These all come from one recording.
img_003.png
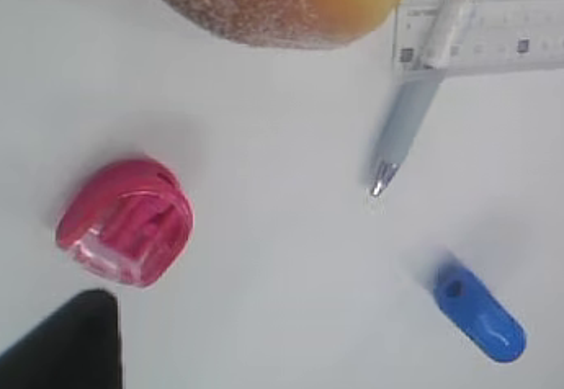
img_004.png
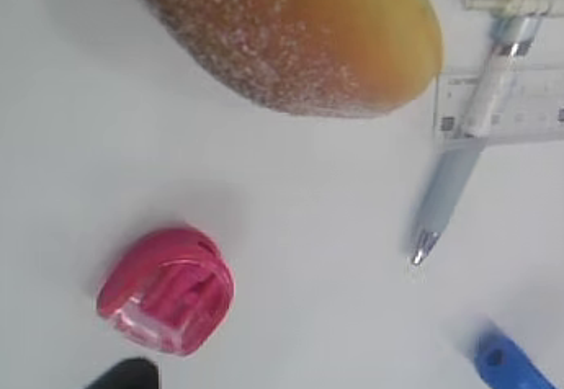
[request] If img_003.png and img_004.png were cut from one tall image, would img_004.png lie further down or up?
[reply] up
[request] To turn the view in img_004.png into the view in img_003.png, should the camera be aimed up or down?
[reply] down
